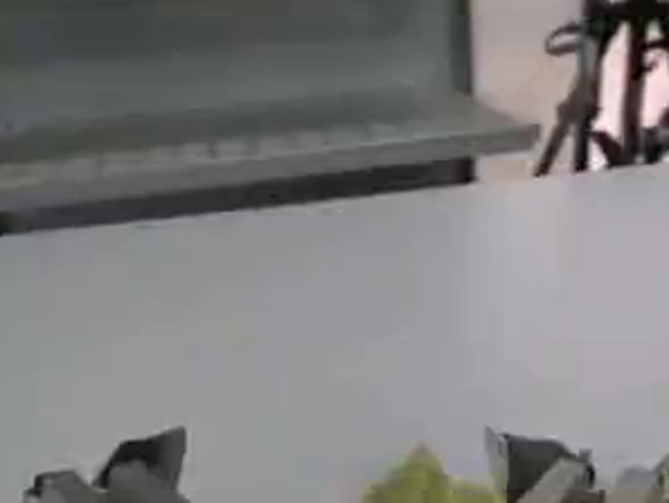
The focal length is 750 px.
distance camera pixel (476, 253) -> Around 0.5 metres.
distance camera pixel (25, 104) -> Around 1.3 metres.
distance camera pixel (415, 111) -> Around 1.2 metres.
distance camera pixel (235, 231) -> Around 0.6 metres.
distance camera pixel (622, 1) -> Around 1.3 metres.
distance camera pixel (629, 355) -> Around 0.4 metres.
